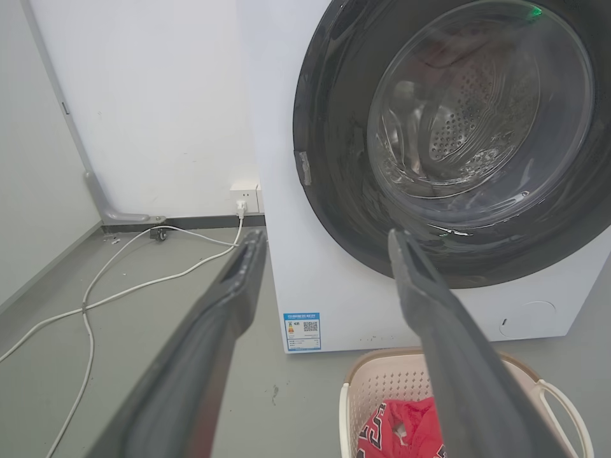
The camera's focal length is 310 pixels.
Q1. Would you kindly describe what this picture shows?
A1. Two dark gripper fingers reach toward a white front-loading washing machine with a large round door, with a light-coloured basket holding red fabric on the grey floor and white cables to the left.

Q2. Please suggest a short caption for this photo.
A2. Robot gripper facing a washing machine

Q3. How far is the wall socket at pixel (244, 191) away from point (435, 173)? Use metres. Use a full sentence.
A3. distance from the wall socket at pixel (244, 191) to point (435, 173) is roughly 0.806 m

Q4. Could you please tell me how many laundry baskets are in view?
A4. There is one laundry basket in view.

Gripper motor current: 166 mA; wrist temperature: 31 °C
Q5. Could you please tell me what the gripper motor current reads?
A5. 166 mA

